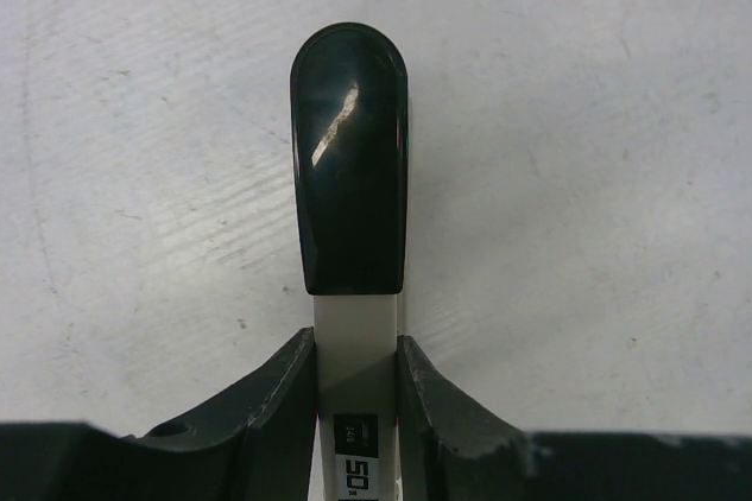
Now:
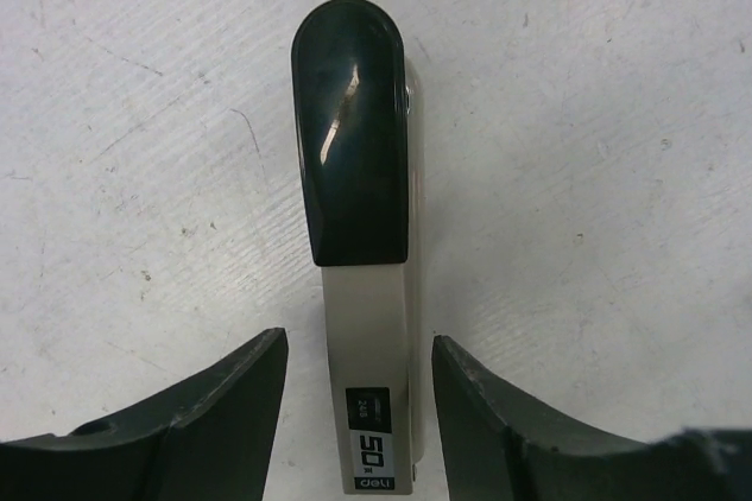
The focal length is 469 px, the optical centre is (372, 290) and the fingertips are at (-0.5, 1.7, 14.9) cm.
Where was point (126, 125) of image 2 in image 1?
[244, 183]
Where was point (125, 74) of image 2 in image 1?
[251, 136]
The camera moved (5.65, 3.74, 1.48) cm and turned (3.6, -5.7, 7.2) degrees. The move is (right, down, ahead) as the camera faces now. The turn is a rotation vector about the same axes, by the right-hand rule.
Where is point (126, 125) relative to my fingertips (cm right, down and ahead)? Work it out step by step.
Same point in image 1: (244, 183)
Lens distortion: small
Without the rotation = (244, 183) rotated by (-3.6, 5.7, -7.2) degrees = (284, 229)
Shift in x = 284 - 126 = 158 px
Pixels from centre = 284 - 372 = -88 px
Depth = (focal length * move right - pixels from centre * move ahead) / shift = (469 * 5.65 - (-88) * 1.48) / 158 = (2649.85 - (-130.24)) / 158 = 2780.09 / 158 = 17.6 cm
Right of the camera: about -9.4 cm
Down from the camera: about -6.3 cm
From the fingertips = (right, down, depth) - fingertips = (-9.4, -6.3, 17.6) - (-0.5, 1.7, 14.9) = (-8.9, -8.0, 2.7) cm
Would the fingertips close on that exact spot? no
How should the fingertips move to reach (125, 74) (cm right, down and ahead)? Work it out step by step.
Same point in image 1: (251, 136)
Lens distortion: small
Without the rotation = (251, 136) rotated by (-3.6, 5.7, -7.2) degrees = (286, 184)
Shift in x = 286 - 125 = 161 px
Pixels from centre = 286 - 372 = -86 px
Depth = (focal length * move right - pixels from centre * move ahead) / shift = (469 * 5.65 - (-86) * 1.48) / 161 = (2649.85 - (-127.28)) / 161 = 2777.13 / 161 = 17.2 cm
Right of the camera: about -9.2 cm
Down from the camera: about -8.1 cm
From the fingertips = (right, down, depth) - fingertips = (-9.2, -8.1, 17.2) - (-0.5, 1.7, 14.9) = (-8.7, -9.8, 2.3) cm
Would the fingertips close on that exact spot? no
